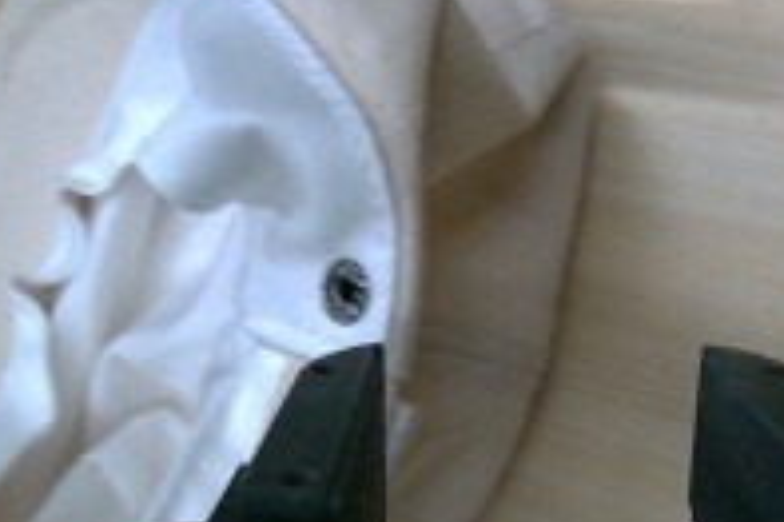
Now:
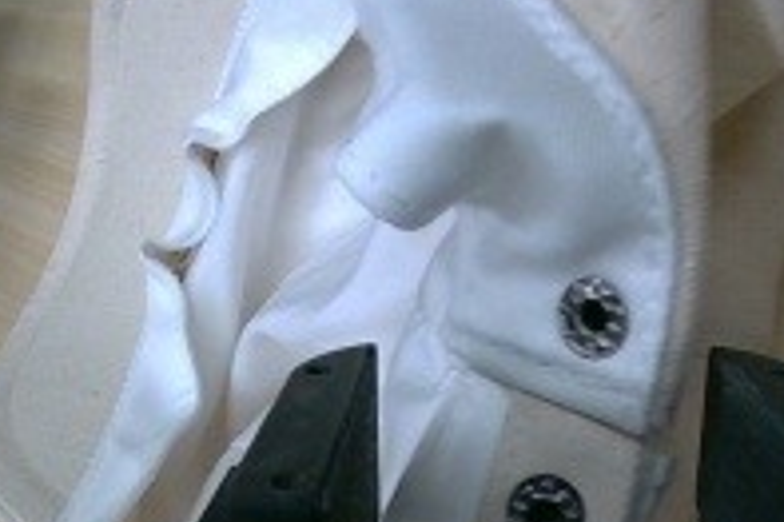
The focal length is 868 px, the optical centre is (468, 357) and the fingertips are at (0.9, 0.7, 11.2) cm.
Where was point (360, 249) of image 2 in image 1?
[205, 279]
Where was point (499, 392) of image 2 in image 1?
[277, 359]
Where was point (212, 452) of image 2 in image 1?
[64, 461]
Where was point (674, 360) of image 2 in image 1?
[402, 320]
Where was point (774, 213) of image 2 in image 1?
[547, 245]
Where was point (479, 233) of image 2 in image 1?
[263, 228]
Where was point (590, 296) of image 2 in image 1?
[345, 276]
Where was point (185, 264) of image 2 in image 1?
[52, 298]
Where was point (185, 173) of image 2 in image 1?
[58, 217]
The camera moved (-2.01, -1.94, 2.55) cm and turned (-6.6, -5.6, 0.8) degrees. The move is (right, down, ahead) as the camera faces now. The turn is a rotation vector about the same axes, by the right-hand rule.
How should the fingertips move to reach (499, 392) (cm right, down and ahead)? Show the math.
Same point in image 1: (277, 359)
Lens distortion: small
Corrected for the turn = (277, 359) rotated by (6.6, 5.6, -0.8) degrees = (363, 261)
Disparity in x = 363 - 499 = -136 px
Pixels from centre = 363 - 468 = -105 px
Depth = (focal length · move right - pixels from centre · move ahead) / disparity = (868 · (-2.01) - (-105) · 2.55) / (-136) = (-1744.68 - (-267.75)) / (-136) = -1476.93 / (-136) = 10.9 cm
Right of the camera = (x - centre x) · depth / focal length = (499 - 468) · 10.9 / 868 = 0.4 cm
Down from the camera = (y - centre y) · depth / focal length = (392 - 357) · 10.9 / 868 = 0.4 cm
From the fingertips = (right, down, depth) - fingertips = (0.4, 0.4, 10.9) - (0.9, 0.7, 11.2) = (-0.5, -0.3, -0.3) cm
Would the fingertips close on that exact spot? yes
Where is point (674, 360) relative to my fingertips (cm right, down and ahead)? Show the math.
Same point in image 1: (402, 320)
Lens distortion: small
Corrected for the turn = (402, 320) rotated by (6.6, 5.6, -0.8) degrees = (486, 219)
Disparity in x = 486 - 674 = -188 px
Pixels from centre = 486 - 468 = 18 px
Depth = (focal length · move right - pixels from centre · move ahead) / disparity = (868 · (-2.01) - 18 · 2.55) / (-188) = (-1744.68 - 45.9) / (-188) = -1790.58 / (-188) = 9.5 cm
Right of the camera = (x - centre x) · depth / focal length = (674 - 468) · 9.5 / 868 = 2.3 cm
Down from the camera = (y - centre y) · depth / focal length = (360 - 357) · 9.5 / 868 = 0.0 cm
From the fingertips = (right, down, depth) - fingertips = (2.3, 0.0, 9.5) - (0.9, 0.7, 11.2) = (1.4, -0.7, -1.7) cm
Would the fingertips close on that exact spot? maybe
